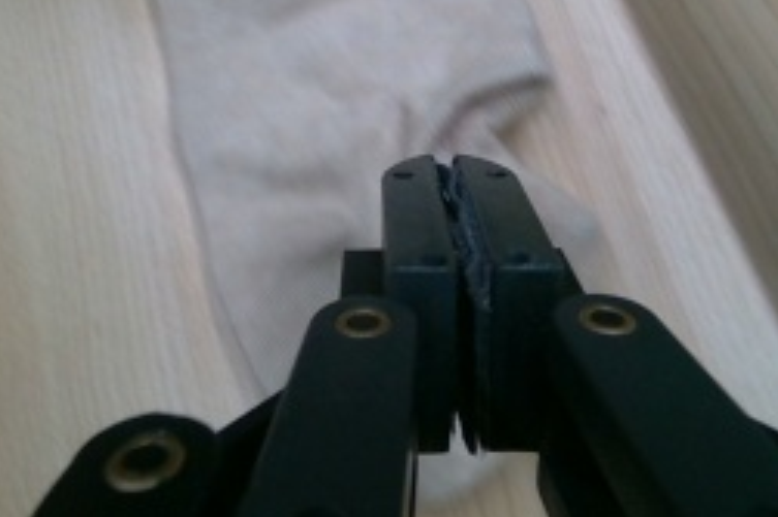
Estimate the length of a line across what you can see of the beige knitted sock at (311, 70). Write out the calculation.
Real span ≈ 8.9 cm
Edge pixels: (173, 103), (529, 20)
Span in the image = √((529 − 173)² + (103 − 20)²) = 366 px
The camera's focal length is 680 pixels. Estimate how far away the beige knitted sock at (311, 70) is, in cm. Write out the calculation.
Depth = focal length × real span ÷ span in the image = 680 × 8.9 ÷ 366 = 16.5 cm
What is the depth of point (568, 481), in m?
0.060
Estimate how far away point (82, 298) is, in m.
0.152
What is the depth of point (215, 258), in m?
0.153
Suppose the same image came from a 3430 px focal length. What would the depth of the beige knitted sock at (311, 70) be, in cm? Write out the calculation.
Depth = focal length × real span ÷ span in the image = 3430 × 8.9 ÷ 366 = 83.4 cm
